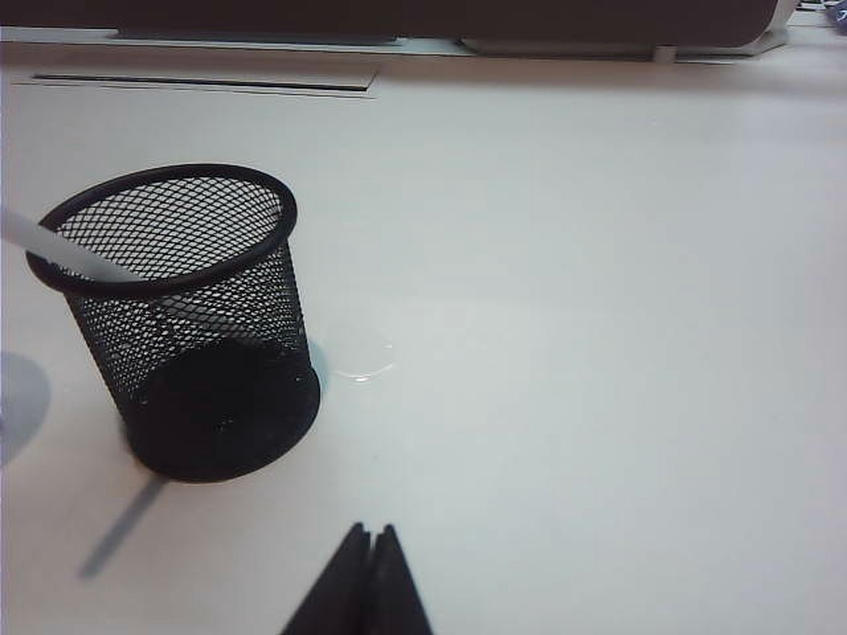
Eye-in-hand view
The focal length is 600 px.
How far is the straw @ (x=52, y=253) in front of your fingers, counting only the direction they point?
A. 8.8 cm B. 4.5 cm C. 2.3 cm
A
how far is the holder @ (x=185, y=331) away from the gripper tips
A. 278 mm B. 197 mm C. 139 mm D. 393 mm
C
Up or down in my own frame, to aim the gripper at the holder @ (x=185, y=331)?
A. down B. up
A
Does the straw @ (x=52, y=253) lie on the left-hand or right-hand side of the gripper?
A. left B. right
A
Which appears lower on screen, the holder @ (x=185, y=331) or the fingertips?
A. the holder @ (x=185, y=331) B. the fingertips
B
